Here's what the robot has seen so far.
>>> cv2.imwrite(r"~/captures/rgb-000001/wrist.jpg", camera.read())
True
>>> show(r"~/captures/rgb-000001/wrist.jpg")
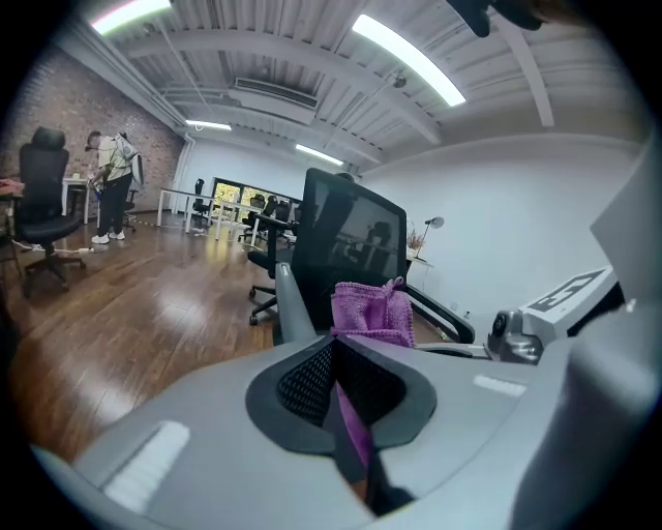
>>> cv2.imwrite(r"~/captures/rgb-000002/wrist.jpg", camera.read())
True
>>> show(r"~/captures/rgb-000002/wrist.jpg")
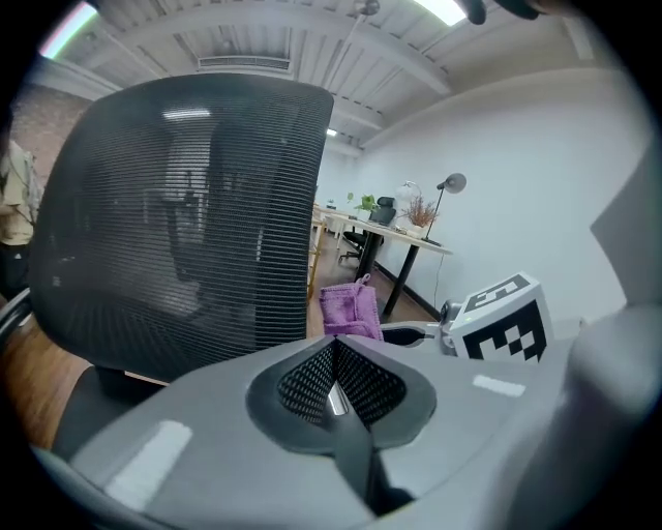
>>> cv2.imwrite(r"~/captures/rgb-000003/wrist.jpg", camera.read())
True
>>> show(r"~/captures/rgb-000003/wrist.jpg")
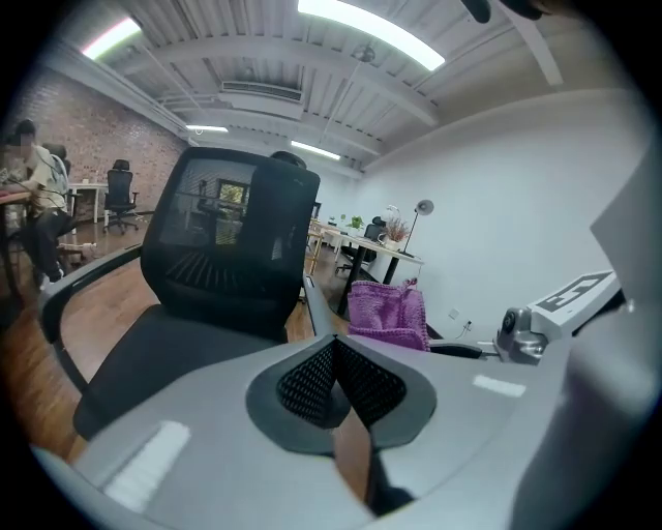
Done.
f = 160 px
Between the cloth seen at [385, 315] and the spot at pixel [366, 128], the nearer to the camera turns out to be the cloth seen at [385, 315].
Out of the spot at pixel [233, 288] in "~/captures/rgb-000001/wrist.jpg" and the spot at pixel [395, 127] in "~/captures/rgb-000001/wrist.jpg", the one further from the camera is the spot at pixel [395, 127] in "~/captures/rgb-000001/wrist.jpg".
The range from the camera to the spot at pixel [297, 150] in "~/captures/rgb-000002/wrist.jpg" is 0.14 m.
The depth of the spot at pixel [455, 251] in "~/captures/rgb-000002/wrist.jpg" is 1.33 m.
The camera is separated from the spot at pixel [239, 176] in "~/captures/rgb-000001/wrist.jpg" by 4.00 m.
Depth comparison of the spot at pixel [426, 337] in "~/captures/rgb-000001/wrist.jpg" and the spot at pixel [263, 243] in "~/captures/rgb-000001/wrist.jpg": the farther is the spot at pixel [263, 243] in "~/captures/rgb-000001/wrist.jpg".
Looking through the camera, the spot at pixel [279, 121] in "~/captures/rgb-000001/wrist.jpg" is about 2.53 m away.
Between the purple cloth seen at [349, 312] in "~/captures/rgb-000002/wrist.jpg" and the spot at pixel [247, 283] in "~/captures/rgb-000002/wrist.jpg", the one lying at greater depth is the purple cloth seen at [349, 312] in "~/captures/rgb-000002/wrist.jpg".
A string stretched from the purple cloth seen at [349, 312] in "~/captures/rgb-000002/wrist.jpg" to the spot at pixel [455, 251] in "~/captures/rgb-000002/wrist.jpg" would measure 1.70 m.
